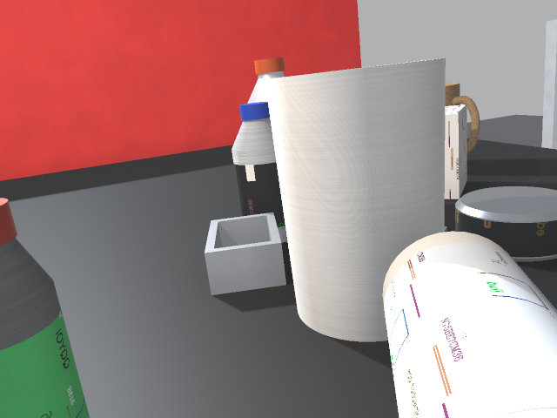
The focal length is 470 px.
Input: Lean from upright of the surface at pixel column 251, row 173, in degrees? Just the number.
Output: 0
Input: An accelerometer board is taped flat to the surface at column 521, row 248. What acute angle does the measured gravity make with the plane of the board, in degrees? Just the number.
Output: 0
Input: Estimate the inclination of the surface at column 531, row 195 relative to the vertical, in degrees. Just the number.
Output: 90
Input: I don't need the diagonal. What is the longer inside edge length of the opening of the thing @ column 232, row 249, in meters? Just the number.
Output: 0.067
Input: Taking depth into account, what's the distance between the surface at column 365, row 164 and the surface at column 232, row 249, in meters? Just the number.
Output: 0.135
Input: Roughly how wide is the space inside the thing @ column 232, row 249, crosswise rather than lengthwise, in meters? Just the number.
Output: 0.041
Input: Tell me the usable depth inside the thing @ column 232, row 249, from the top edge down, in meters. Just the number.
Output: 0.026
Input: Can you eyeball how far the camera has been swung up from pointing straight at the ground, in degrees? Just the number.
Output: 74
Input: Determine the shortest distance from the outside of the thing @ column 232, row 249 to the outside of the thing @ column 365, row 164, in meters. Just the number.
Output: 0.019
